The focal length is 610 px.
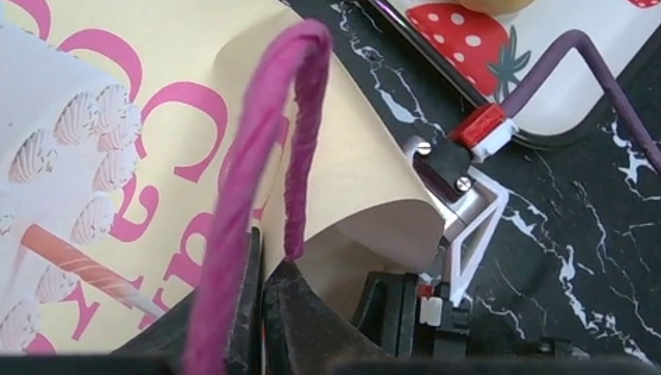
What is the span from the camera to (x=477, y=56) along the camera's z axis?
0.377m

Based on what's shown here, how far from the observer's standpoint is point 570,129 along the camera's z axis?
0.374 m

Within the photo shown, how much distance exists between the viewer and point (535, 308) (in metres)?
0.365

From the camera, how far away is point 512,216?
0.371 m

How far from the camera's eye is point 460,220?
0.748 feet

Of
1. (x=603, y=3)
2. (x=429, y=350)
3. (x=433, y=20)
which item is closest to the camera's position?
(x=429, y=350)

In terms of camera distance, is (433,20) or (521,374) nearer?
(521,374)

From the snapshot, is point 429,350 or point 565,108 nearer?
point 429,350

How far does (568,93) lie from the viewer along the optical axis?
0.389 meters

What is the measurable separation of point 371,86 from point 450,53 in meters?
0.054

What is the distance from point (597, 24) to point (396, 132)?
158mm

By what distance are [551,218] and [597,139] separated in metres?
0.063

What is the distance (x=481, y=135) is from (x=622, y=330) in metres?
0.220

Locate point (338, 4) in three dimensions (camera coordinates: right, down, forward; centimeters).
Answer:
(0.4, -10.9, 36.2)

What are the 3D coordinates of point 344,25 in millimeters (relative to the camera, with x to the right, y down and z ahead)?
(8, -96, 360)

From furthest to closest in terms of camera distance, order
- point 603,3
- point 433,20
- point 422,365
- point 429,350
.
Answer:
point 603,3
point 433,20
point 429,350
point 422,365

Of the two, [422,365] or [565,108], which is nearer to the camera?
[422,365]

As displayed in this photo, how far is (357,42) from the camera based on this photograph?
0.361 metres

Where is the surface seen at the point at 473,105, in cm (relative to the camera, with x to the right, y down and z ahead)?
(8.5, -5.0, 37.5)

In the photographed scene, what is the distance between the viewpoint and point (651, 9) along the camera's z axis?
417 mm

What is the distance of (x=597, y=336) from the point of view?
1.225ft

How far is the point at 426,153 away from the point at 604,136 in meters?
0.214

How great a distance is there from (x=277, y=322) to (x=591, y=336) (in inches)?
13.04
